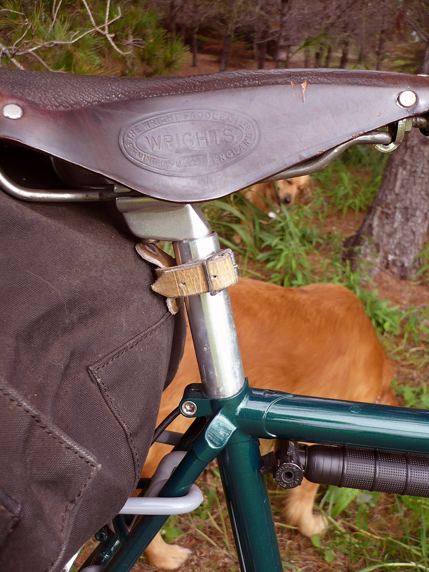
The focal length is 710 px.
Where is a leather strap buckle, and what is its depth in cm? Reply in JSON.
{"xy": [208, 274], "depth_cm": 44.6}
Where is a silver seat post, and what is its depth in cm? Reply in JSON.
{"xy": [200, 305], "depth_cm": 46.7}
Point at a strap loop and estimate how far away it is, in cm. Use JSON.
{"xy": [198, 276], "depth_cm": 45.0}
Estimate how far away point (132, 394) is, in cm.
44.4
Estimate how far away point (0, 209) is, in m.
0.406
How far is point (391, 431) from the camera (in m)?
0.476
